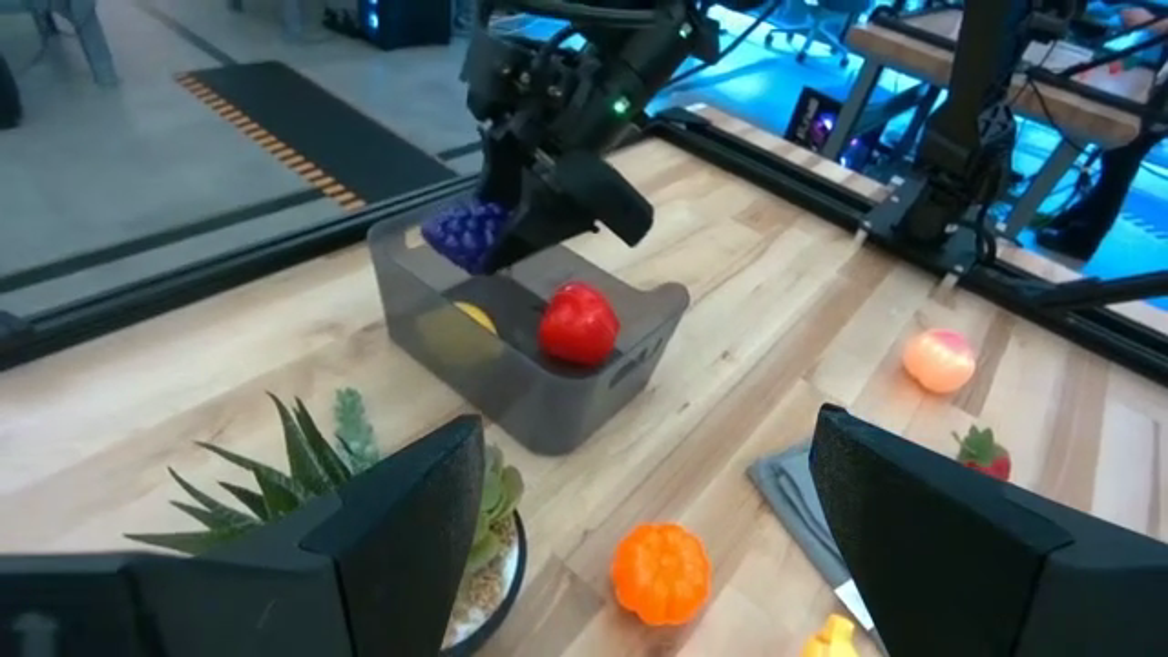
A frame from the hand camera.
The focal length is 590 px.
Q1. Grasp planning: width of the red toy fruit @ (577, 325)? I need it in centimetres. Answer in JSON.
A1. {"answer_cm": 5.4}

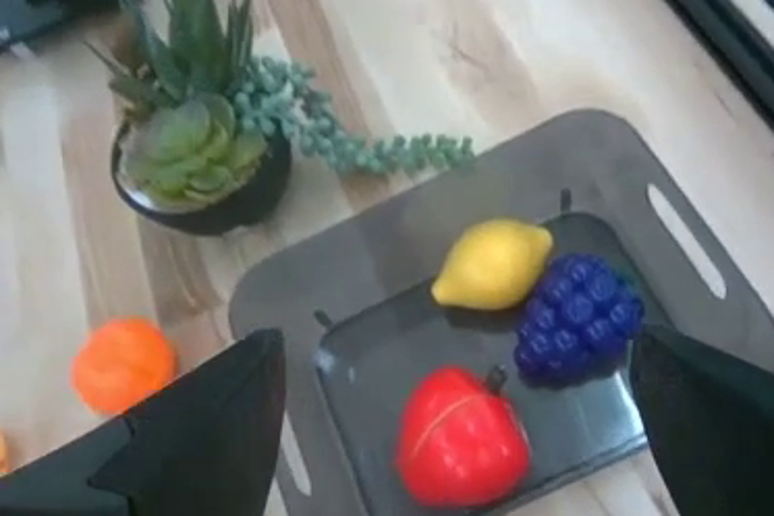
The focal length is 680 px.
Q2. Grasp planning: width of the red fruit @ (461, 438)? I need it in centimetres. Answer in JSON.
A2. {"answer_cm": 5.3}

